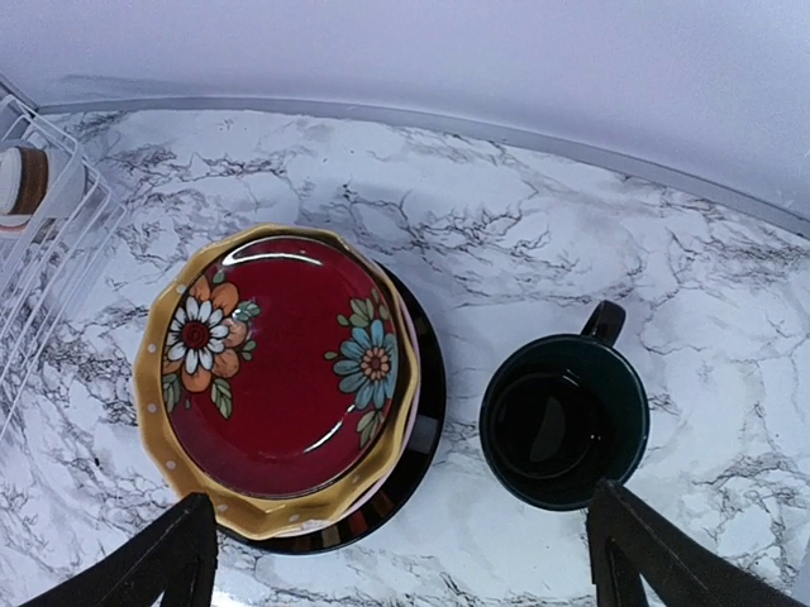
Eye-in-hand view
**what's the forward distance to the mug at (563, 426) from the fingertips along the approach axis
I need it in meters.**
Around 0.142m

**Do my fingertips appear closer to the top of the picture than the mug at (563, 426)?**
No

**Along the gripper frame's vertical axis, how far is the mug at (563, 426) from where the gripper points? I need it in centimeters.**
10.9cm down

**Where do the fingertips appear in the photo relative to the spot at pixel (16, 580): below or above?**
Above

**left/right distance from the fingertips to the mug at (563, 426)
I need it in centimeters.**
11.1cm right

